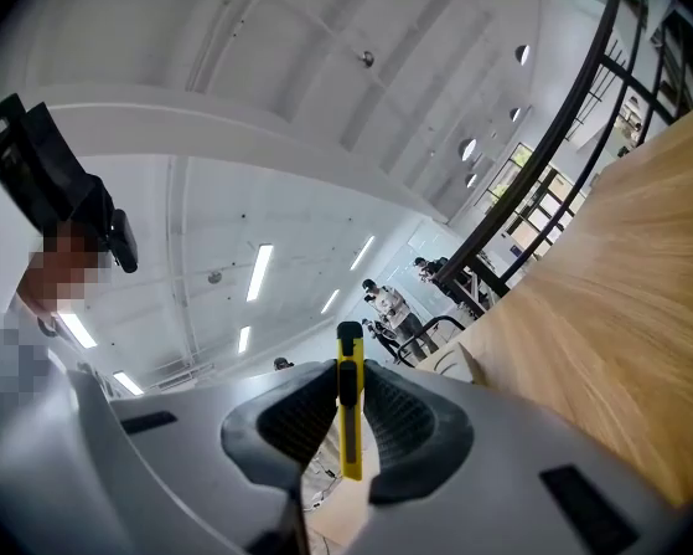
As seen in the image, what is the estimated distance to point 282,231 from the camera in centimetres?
345.7

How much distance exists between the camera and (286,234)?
3.601 m

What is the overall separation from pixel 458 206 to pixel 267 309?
6.769m

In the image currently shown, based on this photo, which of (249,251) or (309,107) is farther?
(249,251)

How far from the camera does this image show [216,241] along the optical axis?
2548mm

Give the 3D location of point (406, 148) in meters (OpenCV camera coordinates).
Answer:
(1.401, -3.051, 3.747)

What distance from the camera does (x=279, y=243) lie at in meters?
3.638

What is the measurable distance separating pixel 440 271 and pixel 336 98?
9.599ft

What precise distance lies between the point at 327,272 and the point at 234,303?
2.849 m

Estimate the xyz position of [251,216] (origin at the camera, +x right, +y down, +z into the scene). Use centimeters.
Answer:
(-154.3, -96.4, 274.7)

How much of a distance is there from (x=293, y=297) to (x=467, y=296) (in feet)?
16.428

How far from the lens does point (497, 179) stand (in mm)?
4512

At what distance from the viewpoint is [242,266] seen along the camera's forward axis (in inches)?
126.96

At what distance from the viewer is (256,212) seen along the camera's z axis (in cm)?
276.4

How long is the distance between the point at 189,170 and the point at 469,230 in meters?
7.116

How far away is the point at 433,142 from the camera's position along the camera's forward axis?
3984 millimetres

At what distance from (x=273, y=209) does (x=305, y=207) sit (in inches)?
27.77

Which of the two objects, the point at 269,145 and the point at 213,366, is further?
the point at 213,366

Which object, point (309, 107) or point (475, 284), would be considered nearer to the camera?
point (475, 284)

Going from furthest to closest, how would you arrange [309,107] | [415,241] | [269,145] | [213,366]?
[415,241] → [213,366] → [309,107] → [269,145]

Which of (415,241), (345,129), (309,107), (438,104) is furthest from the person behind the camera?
(415,241)

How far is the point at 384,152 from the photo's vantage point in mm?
3525

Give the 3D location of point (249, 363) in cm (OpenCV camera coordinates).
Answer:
(-266.4, 237.5, 465.0)
